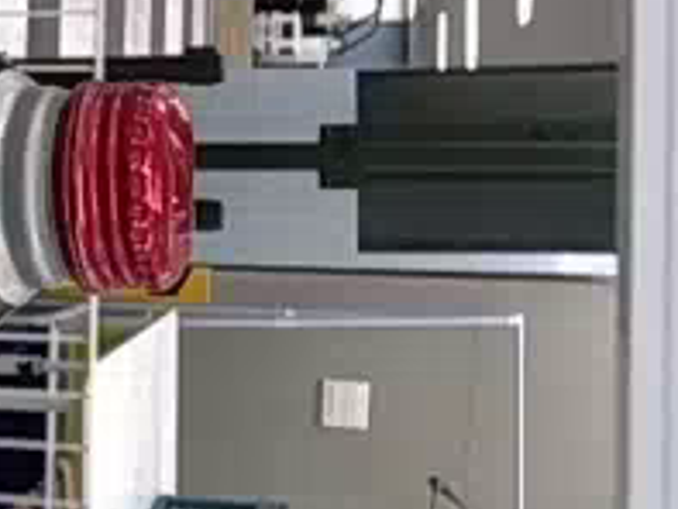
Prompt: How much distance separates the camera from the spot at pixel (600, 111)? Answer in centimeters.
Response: 128.7 cm

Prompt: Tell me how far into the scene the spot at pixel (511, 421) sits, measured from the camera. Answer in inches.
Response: 79.1 in

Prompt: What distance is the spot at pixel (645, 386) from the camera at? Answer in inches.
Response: 14.0 in

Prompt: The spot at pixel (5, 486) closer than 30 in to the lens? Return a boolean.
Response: false

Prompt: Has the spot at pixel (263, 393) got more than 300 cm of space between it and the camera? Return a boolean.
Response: false

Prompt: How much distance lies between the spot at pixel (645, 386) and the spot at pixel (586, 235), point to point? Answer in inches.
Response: 41.3 in

